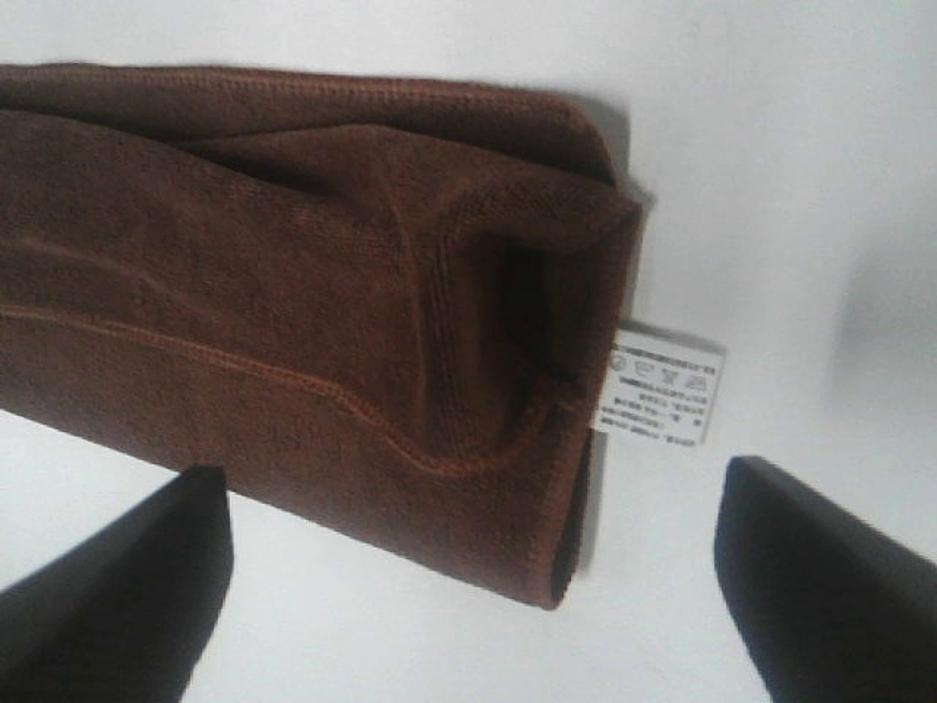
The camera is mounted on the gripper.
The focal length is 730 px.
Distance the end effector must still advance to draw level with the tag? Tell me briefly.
I'd say 5.7 centimetres.
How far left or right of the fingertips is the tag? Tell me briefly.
Roughly 4.6 centimetres right for the tag.
